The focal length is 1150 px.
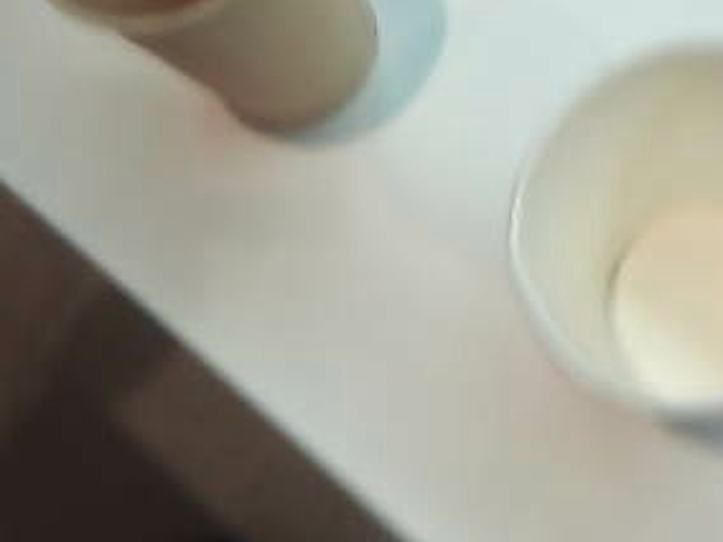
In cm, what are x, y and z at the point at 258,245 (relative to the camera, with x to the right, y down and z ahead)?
(-3.1, -0.8, 34.8)

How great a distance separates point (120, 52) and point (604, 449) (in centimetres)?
20.1

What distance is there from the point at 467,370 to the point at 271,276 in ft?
0.218

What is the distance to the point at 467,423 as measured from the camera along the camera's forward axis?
0.315m

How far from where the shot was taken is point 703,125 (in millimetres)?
270

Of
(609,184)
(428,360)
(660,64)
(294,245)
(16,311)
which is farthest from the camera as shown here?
(16,311)

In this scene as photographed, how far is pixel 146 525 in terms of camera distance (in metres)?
1.154

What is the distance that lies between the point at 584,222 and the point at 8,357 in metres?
1.060

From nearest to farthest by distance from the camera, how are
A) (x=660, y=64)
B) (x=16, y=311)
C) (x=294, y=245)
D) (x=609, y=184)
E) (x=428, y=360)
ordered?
1. (x=660, y=64)
2. (x=609, y=184)
3. (x=428, y=360)
4. (x=294, y=245)
5. (x=16, y=311)

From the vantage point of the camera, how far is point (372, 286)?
333 millimetres

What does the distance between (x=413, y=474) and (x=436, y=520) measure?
13 millimetres

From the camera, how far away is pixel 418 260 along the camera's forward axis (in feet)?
1.085

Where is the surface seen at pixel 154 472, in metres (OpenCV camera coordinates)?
(-0.203, 0.197, 1.163)

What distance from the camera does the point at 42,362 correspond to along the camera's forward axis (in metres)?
1.236

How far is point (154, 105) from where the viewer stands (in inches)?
14.63

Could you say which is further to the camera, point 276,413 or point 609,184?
point 276,413

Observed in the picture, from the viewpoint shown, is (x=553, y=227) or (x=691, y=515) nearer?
(x=553, y=227)

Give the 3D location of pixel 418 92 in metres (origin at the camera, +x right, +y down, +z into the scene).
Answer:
(0.017, -0.053, 0.343)

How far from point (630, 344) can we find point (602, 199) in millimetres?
43

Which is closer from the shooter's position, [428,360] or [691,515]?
[691,515]

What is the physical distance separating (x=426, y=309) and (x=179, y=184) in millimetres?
91

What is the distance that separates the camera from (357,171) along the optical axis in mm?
343

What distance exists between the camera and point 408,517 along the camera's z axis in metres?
0.315
